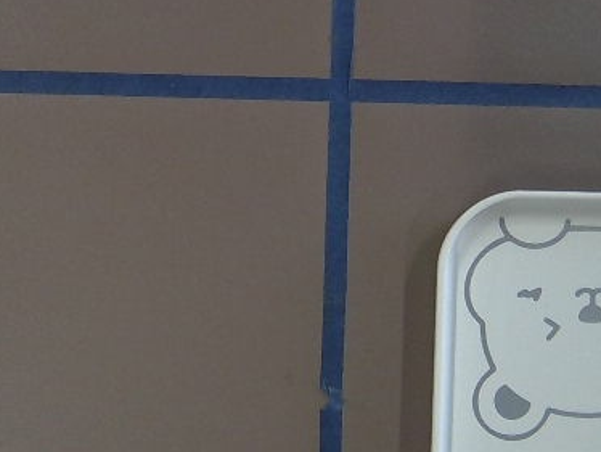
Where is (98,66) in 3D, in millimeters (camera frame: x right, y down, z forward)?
(-88, -69, 323)

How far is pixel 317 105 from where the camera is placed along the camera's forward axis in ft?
1.087

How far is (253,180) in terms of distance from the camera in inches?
12.95

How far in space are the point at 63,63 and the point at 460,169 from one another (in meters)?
0.179

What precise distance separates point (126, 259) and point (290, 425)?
10.4cm

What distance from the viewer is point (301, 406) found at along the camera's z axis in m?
0.331

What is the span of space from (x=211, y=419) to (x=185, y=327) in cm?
4.3

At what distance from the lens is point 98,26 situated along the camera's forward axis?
1.060 feet

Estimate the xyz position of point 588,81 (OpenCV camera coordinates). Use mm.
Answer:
(126, -63, 341)

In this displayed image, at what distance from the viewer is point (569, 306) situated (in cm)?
33.8

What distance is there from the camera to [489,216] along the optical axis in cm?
33.3

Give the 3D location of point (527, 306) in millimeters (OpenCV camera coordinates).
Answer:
(100, 36, 337)

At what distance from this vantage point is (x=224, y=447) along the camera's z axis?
1.076 ft

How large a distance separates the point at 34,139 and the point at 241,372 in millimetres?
137

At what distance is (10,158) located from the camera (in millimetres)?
320

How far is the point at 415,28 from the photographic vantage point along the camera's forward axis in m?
0.335

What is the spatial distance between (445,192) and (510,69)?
6.0cm
